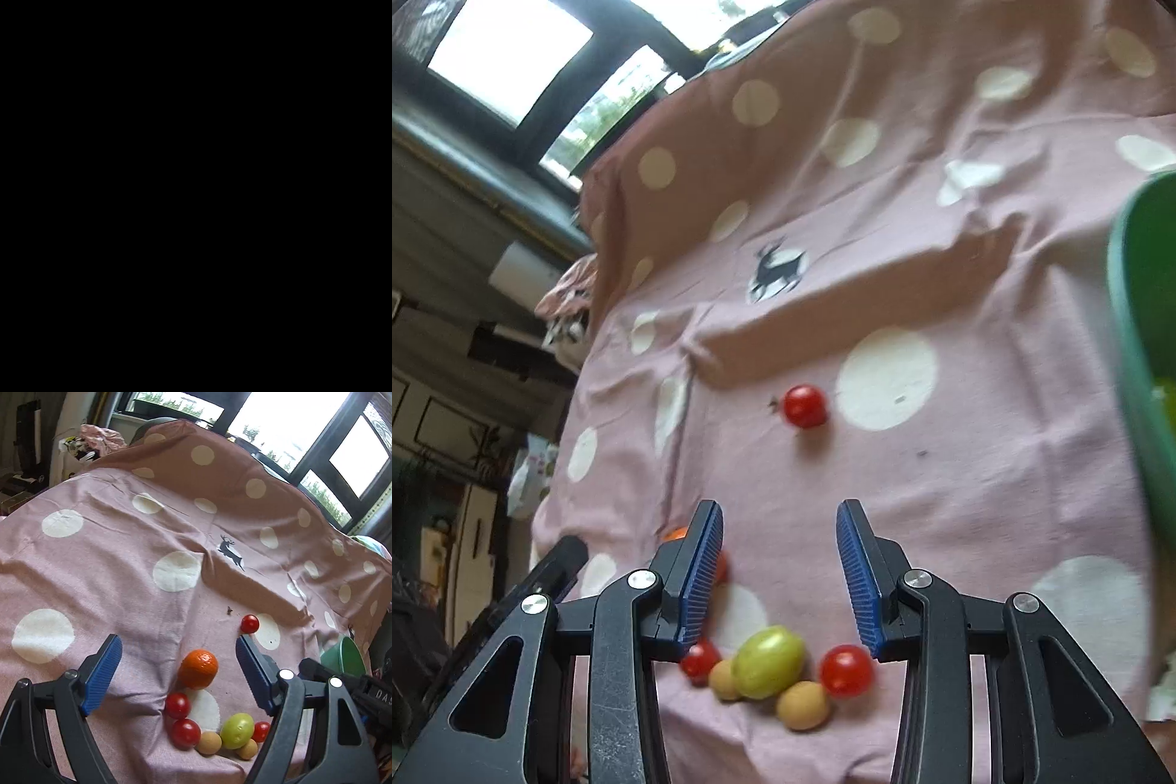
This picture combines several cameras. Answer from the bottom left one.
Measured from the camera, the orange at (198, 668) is sixteen centimetres away.
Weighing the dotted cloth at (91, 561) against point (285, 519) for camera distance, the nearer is the dotted cloth at (91, 561).
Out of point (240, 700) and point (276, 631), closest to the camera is point (240, 700).
